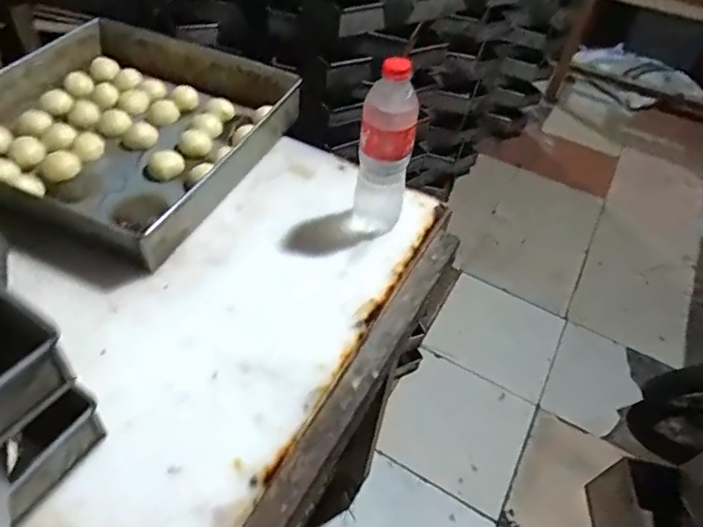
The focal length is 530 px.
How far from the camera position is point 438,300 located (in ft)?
5.890

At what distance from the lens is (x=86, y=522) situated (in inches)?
17.44

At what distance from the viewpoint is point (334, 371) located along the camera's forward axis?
570mm

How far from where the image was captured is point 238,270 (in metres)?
0.653

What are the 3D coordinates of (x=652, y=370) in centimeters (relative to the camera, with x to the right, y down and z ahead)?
(95.5, 34.1, 174.7)

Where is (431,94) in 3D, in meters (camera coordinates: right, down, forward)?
(0.267, -0.565, 1.799)

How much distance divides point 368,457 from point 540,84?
1837mm

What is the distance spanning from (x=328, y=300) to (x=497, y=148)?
2079 mm

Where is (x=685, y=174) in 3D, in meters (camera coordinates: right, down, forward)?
(1.531, -0.411, 2.527)

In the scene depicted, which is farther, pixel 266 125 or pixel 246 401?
pixel 266 125

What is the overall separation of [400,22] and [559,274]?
1.052 meters

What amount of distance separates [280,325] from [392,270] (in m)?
0.161

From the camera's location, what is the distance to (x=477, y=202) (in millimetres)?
2145

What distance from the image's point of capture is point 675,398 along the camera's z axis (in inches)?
62.06

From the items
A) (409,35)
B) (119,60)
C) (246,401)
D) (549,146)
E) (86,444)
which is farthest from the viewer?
(549,146)

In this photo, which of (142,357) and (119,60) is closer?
(142,357)

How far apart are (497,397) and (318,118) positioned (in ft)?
3.190

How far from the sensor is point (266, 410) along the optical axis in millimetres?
535

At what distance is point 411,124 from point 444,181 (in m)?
1.569

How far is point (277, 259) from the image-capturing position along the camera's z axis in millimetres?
670

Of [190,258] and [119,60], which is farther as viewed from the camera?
[119,60]

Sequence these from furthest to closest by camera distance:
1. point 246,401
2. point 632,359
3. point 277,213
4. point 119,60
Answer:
point 632,359
point 119,60
point 277,213
point 246,401

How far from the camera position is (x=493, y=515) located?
1.370 meters
